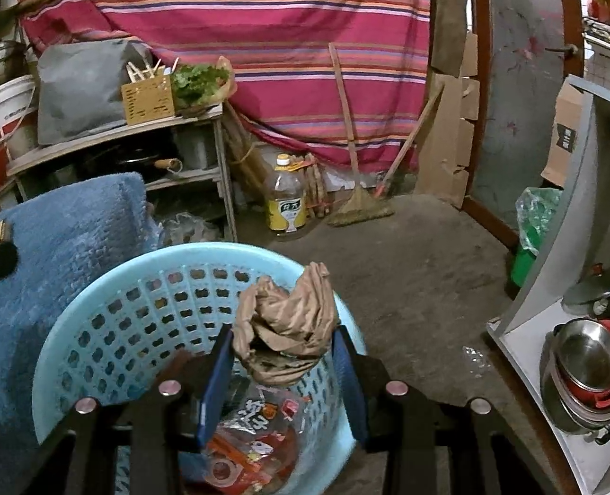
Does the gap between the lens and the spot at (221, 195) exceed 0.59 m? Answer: Yes
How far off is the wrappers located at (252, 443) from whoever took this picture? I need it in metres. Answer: 0.220 m
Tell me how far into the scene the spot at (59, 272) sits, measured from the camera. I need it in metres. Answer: 0.231 m
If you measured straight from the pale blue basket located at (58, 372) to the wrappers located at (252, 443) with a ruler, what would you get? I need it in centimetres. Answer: 18.1 cm
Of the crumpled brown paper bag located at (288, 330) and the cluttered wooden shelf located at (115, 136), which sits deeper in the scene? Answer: The cluttered wooden shelf
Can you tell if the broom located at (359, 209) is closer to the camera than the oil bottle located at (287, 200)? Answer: No
